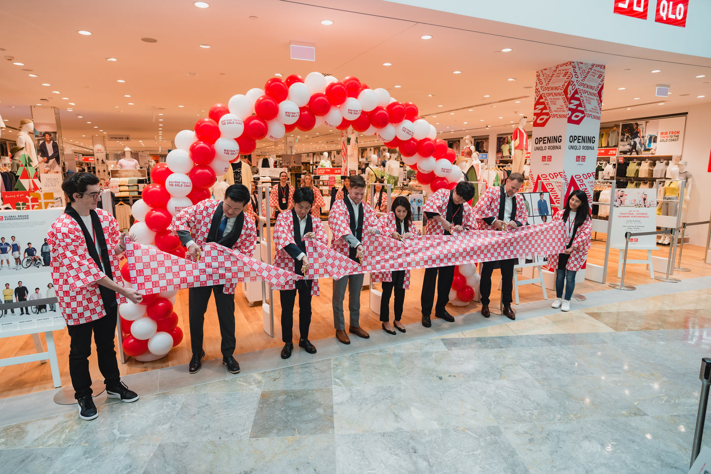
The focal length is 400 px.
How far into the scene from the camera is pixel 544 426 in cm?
272

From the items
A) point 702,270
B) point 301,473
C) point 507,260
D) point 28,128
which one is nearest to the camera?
point 301,473

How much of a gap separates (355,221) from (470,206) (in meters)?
1.47

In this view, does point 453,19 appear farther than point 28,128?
No

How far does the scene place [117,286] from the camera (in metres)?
2.68

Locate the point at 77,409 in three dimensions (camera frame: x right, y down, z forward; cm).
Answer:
(-205, 127, 292)

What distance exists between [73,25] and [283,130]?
114 inches

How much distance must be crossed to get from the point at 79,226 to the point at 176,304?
296 centimetres

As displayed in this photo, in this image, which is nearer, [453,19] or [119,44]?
[453,19]

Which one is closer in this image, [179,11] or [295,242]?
[295,242]

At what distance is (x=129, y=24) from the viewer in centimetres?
453

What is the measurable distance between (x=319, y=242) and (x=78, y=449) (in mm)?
2201

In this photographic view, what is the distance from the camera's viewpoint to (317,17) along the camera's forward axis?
170 inches

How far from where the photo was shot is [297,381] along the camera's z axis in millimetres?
3283

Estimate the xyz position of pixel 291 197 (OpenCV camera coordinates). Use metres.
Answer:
(-1.14, -0.69, 6.98)

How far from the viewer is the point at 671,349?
3949 millimetres

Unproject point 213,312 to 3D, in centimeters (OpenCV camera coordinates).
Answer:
(-180, 96, 503)

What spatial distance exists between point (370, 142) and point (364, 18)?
18.2 m

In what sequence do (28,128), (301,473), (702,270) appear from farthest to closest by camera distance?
(28,128)
(702,270)
(301,473)

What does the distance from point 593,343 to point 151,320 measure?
14.1 ft

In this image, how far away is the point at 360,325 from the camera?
4.50m

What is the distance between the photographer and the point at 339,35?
193 inches

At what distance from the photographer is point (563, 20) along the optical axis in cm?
458
